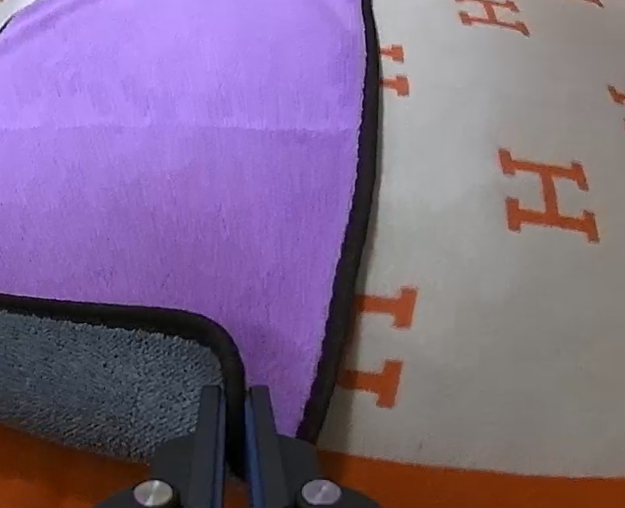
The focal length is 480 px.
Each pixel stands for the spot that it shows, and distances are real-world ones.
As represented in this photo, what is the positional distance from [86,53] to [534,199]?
26.8 centimetres

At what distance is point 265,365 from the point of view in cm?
15.9

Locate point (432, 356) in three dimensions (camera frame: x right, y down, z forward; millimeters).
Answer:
(43, 36, 163)

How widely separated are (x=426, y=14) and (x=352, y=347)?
218mm

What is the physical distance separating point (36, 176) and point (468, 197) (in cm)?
20.6

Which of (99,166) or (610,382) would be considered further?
(99,166)

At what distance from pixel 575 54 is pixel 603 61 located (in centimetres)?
2.2

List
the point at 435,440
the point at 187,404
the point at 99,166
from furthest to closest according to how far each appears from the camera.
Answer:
1. the point at 99,166
2. the point at 435,440
3. the point at 187,404

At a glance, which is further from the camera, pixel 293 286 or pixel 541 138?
pixel 541 138

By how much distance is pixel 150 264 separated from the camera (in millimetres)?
180

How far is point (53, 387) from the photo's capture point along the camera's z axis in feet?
0.438

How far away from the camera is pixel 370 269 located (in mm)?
181

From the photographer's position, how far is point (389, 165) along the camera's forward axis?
206 mm

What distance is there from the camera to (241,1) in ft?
0.891

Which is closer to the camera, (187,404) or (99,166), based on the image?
(187,404)

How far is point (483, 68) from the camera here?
24.0cm

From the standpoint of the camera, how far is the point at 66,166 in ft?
0.688

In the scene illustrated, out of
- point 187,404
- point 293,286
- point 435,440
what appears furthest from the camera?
point 293,286

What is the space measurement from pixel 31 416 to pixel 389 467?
12.0 centimetres

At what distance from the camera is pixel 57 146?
8.54 inches

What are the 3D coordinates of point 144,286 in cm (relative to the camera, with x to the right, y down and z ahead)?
(-6.4, 1.2, 17.5)

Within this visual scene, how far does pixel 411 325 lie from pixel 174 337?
0.274 feet

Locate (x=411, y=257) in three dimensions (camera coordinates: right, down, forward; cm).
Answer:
(3.9, 0.1, 18.3)
